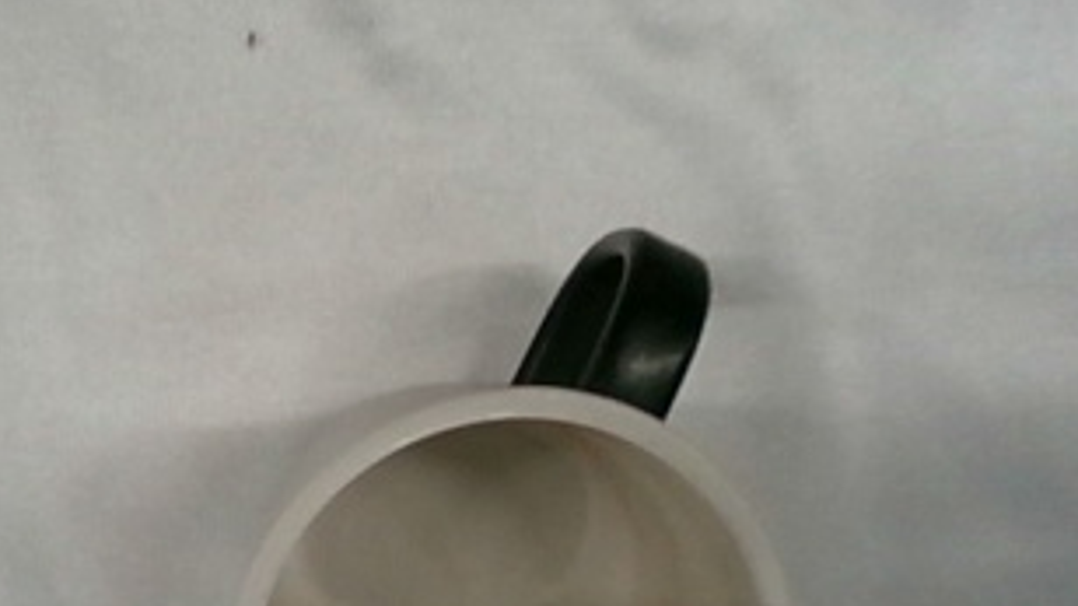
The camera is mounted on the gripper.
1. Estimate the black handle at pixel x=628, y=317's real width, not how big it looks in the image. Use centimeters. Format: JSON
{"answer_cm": 3}
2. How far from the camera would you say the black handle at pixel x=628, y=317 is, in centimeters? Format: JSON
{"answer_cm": 26}
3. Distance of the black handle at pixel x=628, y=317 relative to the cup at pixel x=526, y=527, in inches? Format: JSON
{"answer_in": 2}
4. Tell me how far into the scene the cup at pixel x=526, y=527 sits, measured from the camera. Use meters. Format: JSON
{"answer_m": 0.29}
